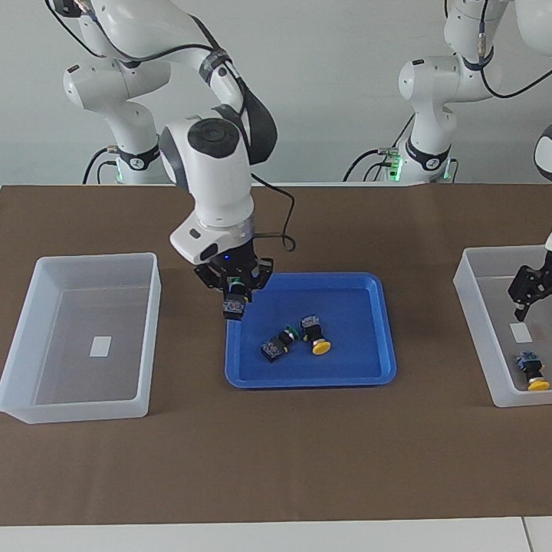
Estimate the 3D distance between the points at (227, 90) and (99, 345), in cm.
56.7
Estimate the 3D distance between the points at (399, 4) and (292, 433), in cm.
135.1
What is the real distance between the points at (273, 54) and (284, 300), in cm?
99.5
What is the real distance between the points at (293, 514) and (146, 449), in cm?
28.4
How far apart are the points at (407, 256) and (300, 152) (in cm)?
99.1
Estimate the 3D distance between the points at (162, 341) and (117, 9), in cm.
59.6
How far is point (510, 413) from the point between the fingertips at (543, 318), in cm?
20.9
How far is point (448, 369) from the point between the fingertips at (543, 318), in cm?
21.6
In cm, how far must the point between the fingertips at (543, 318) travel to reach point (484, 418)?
22.4
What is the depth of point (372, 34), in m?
1.559
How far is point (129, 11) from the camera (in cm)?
68.3
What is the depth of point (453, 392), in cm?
92.0
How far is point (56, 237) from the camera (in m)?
1.130
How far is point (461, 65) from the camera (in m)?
1.110
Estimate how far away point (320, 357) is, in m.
0.952
